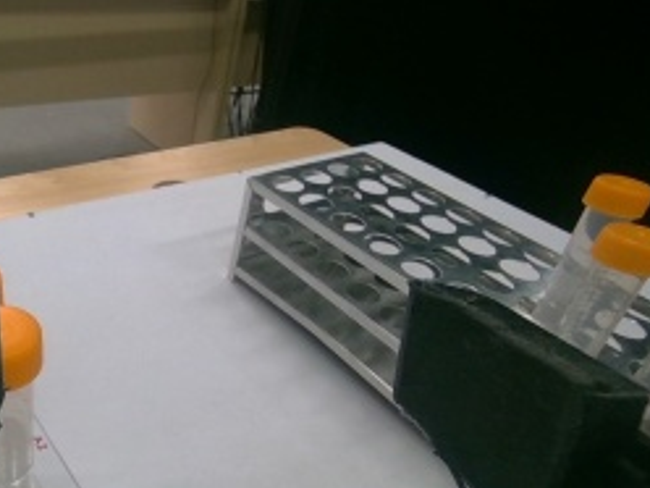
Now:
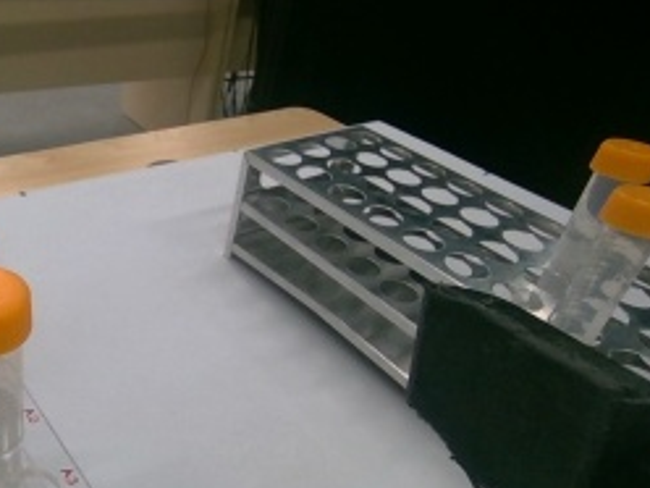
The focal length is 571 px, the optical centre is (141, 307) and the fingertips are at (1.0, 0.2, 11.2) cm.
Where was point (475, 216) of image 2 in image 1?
[473, 245]
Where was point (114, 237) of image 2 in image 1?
[120, 259]
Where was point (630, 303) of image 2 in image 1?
[623, 334]
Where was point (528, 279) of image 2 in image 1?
[523, 307]
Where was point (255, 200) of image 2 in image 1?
[258, 225]
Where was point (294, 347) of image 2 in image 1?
[295, 371]
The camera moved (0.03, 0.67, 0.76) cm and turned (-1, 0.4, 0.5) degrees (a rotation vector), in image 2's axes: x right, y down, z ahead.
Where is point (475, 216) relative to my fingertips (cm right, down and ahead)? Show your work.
Same point in image 1: (473, 245)
Lens distortion: small
With the camera's turn undone = (473, 245) rotated by (1, -0.4, -0.5) degrees = (468, 232)
Disparity in y = 232 - 216 = 16 px
Pixels from centre = 232 - 307 = -75 px
Depth = (focal length · move down - pixels from centre · move ahead) / disparity = (571 · 0.67 - (-75) · 0.76) / 16 = (382.57 - (-57)) / 16 = 439.57 / 16 = 27.5 cm
Right of the camera = (x - centre x) · depth / focal length = (475 - 141) · 27.5 / 571 = 16.1 cm
Down from the camera = (y - centre y) · depth / focal length = (216 - 307) · 27.5 / 571 = -4.4 cm
Offset = (right, down, depth) - fingertips = (16.1, -4.4, 27.5) - (1.0, 0.2, 11.2) = (15.1, -4.6, 16.3) cm
Is that point where the fingertips would close? no
